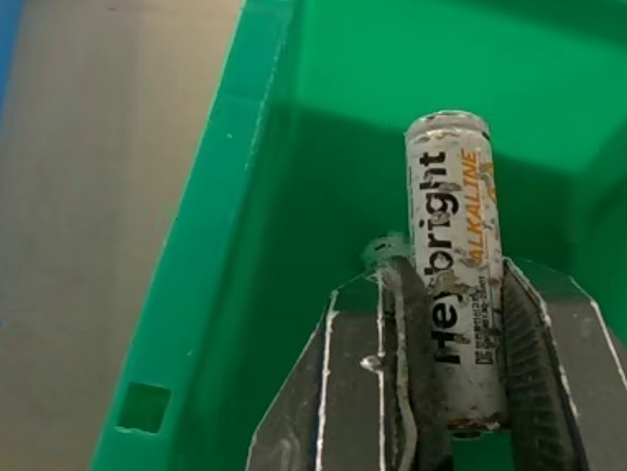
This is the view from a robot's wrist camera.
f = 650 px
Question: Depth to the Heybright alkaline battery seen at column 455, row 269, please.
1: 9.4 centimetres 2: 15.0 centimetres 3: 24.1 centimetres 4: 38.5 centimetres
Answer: 1

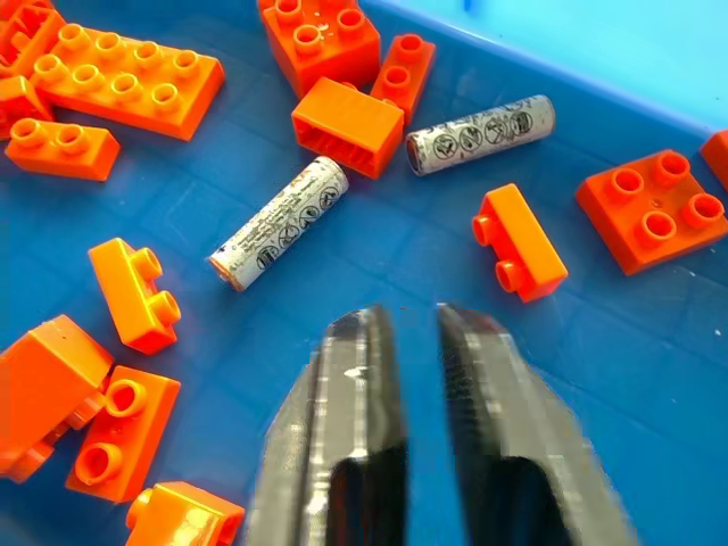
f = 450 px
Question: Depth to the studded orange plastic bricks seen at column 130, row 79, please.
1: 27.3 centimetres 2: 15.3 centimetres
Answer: 2

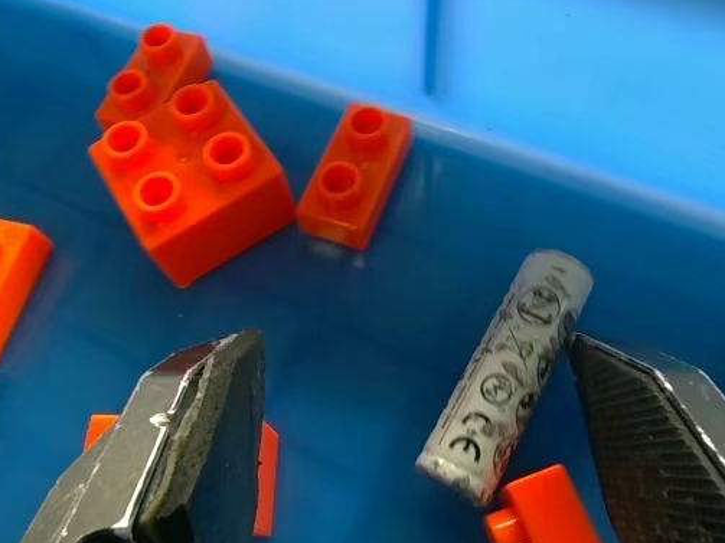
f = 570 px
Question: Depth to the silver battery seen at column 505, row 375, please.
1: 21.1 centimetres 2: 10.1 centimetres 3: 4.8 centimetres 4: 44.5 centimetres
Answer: 2

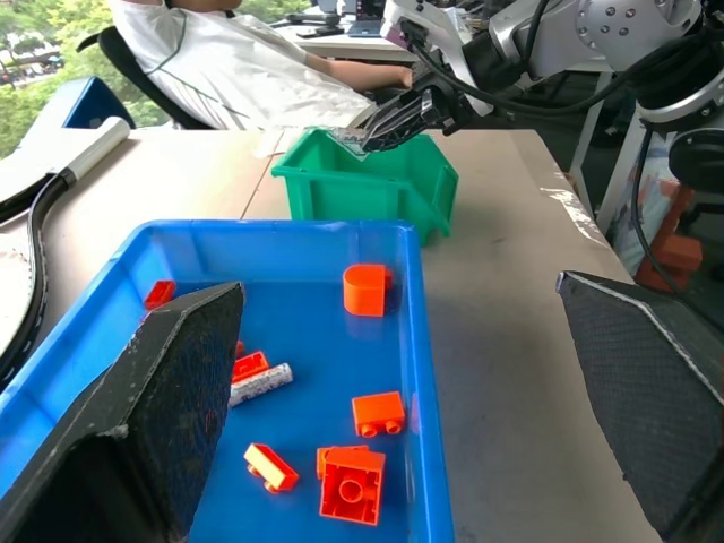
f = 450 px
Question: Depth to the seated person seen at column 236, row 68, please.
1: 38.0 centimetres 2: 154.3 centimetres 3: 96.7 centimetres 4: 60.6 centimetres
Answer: 3

